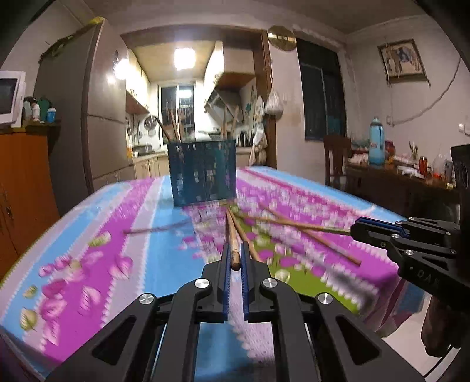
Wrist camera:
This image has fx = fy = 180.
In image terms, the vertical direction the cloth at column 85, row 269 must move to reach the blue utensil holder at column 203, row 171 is up.
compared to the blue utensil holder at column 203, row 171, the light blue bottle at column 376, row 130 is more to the right in this shot.
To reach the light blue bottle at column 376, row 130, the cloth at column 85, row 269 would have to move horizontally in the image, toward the right.
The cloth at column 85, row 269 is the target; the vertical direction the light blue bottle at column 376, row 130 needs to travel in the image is down.
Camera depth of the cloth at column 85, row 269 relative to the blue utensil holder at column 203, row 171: closer.
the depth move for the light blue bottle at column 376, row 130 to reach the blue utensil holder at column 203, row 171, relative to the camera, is closer
